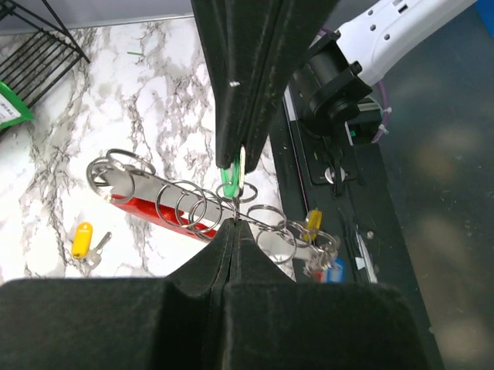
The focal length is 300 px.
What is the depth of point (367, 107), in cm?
48.0
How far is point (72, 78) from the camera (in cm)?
49.3
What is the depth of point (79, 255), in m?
0.401
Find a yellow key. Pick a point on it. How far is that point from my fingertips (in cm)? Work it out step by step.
Where the fingertips would meet: at (236, 226), depth ≈ 14.9 cm
Yellow key: at (81, 243), depth ≈ 40.4 cm
Ahead = object depth − fingertip depth = 40.4 − 14.9 = 25.5 cm
Right of the fingertips ≈ -22.0 cm
Down from the fingertips ≈ 5.5 cm
Straight-line distance = √(ahead² + right² + down²) = √(25.5² + (-22.0)² + 5.5²) = 34.1 cm
